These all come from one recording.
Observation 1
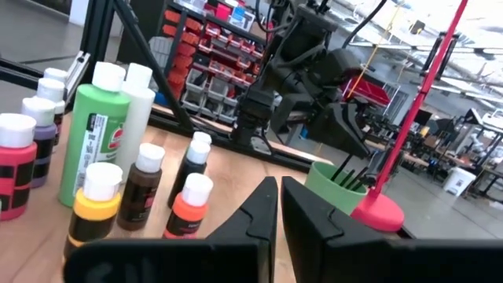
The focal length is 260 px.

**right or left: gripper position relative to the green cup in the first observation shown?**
Left.

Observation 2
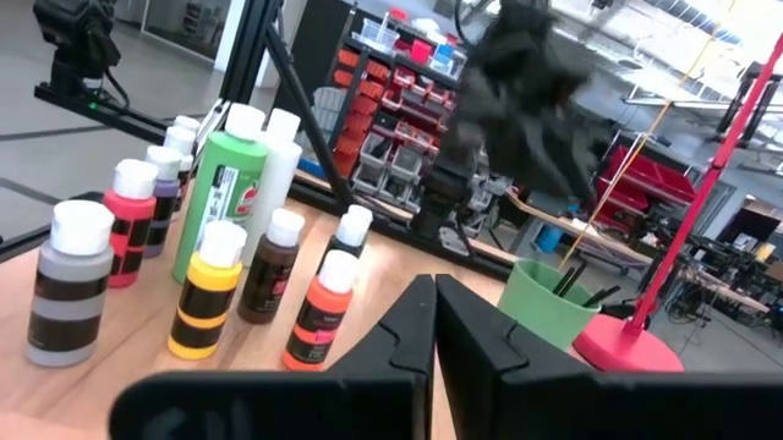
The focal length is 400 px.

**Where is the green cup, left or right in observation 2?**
Right.

